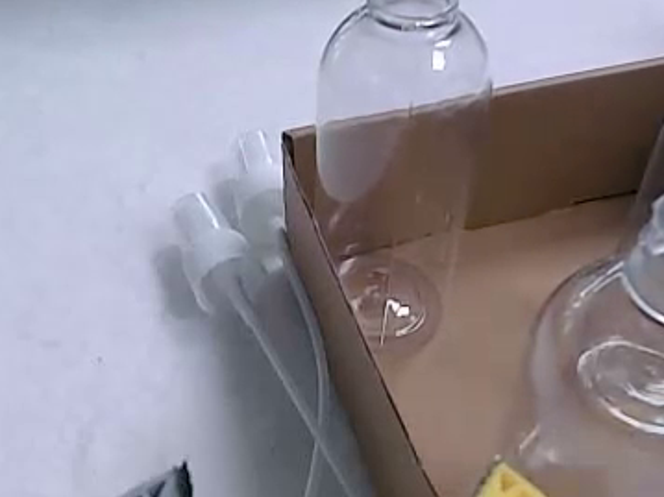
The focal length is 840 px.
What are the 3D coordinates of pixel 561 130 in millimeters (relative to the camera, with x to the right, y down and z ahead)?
(65, -33, 255)

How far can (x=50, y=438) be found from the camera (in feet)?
0.73

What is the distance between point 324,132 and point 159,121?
0.400ft

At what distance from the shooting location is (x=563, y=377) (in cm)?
14.9

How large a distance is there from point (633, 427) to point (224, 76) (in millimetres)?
228

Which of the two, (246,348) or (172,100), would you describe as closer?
(246,348)

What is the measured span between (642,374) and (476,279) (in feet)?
0.41

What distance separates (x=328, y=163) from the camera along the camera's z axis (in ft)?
0.70

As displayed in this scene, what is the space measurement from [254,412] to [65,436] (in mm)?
53

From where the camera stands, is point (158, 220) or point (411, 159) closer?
point (411, 159)

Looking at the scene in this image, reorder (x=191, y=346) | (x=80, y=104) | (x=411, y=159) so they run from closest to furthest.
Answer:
(x=411, y=159) → (x=191, y=346) → (x=80, y=104)

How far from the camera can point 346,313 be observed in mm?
202

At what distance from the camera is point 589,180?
0.898 feet

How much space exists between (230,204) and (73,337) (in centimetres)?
7.2

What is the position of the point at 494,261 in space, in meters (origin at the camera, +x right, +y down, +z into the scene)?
(0.050, 0.004, 0.268)

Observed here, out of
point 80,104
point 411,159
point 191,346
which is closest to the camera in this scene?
point 411,159

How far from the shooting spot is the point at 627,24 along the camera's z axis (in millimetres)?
364

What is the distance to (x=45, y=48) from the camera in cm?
33.4

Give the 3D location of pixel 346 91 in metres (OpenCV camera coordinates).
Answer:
(0.003, -0.035, 0.193)

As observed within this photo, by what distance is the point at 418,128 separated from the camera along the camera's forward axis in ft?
0.64

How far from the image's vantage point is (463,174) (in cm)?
21.5

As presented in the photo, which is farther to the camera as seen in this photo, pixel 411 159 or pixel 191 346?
pixel 191 346

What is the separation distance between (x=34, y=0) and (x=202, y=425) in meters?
0.22
